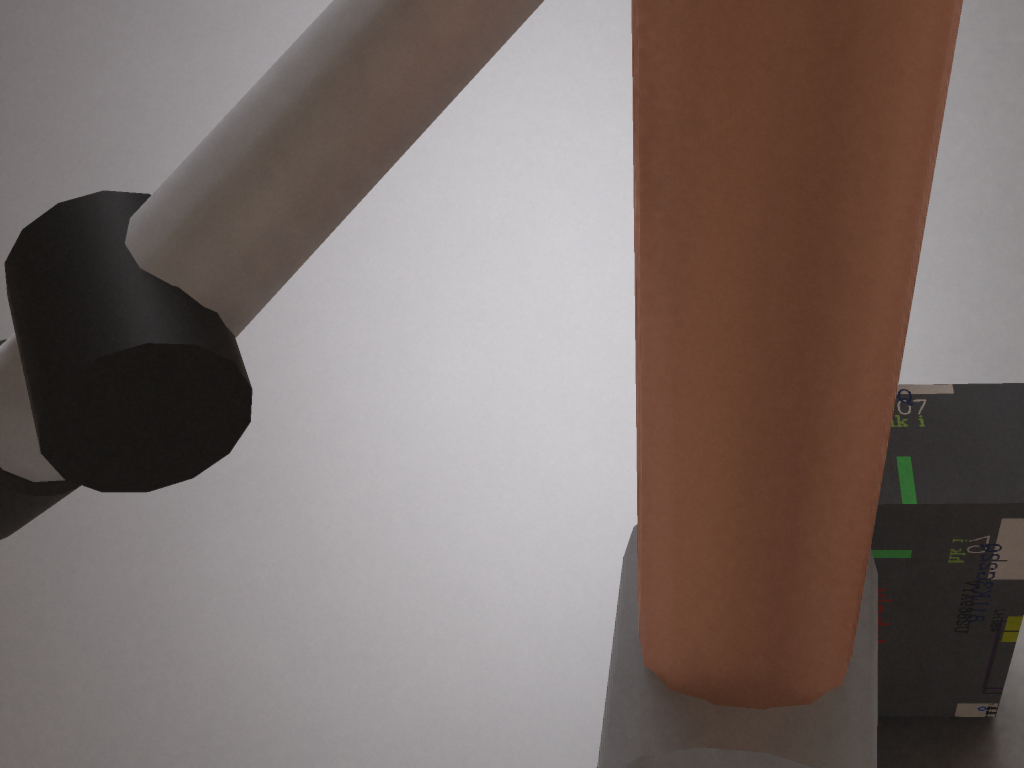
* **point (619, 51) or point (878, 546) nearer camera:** point (878, 546)
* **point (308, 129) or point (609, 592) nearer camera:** point (308, 129)
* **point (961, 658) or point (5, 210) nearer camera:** point (961, 658)
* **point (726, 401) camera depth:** 0.47 metres
